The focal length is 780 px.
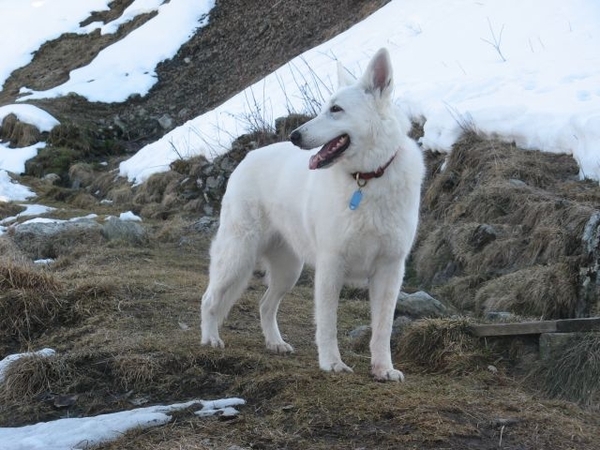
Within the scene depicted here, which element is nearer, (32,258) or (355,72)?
(32,258)

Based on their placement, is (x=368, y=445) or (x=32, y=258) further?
(x=32, y=258)

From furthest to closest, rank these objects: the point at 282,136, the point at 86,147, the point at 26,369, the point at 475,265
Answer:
the point at 86,147 → the point at 282,136 → the point at 475,265 → the point at 26,369

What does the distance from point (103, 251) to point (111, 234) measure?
1100mm

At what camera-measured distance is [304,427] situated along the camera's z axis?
3658 mm

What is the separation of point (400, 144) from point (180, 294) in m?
3.14

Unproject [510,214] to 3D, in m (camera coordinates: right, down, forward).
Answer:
(2.17, -0.11, 8.02)

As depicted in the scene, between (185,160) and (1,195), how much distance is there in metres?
4.35

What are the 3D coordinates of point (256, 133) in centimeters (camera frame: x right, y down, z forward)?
(-76, -159, 1352)

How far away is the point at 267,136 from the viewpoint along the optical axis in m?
13.3

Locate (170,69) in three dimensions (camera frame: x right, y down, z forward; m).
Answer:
(-4.15, -4.98, 24.94)

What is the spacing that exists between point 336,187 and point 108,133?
18.4 metres

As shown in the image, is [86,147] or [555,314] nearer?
[555,314]

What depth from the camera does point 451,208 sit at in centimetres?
886

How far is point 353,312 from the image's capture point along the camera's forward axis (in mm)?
7344

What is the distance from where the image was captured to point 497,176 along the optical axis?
8617mm

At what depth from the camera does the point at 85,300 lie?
6.40 m

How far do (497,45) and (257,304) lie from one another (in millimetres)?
6868

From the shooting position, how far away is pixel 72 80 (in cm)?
2589

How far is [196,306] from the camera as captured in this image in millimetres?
6953

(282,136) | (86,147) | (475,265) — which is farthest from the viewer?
(86,147)

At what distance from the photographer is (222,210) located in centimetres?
598

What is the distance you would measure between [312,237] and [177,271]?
150 inches
